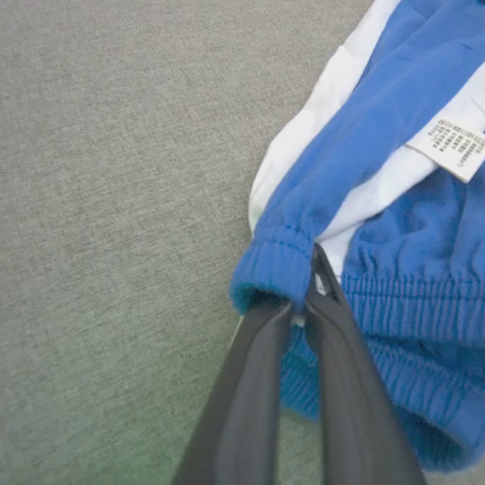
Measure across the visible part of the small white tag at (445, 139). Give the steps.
Real size ≈ 2.6 cm
Edge pixels: (425, 126), (482, 163)
Size in the image = √((482 - 425)² + (163 - 126)²) = 68 px
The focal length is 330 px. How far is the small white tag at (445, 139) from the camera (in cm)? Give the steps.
Depth = focal length × real size / size in the image = 330 × 2.6 / 68 = 12.6 cm
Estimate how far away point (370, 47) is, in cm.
17.6
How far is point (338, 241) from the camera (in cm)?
11.7
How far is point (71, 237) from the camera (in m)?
0.117
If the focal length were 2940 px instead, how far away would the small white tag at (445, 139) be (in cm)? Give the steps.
Depth = focal length × real size / size in the image = 2940 × 2.6 / 68 = 112.4 cm
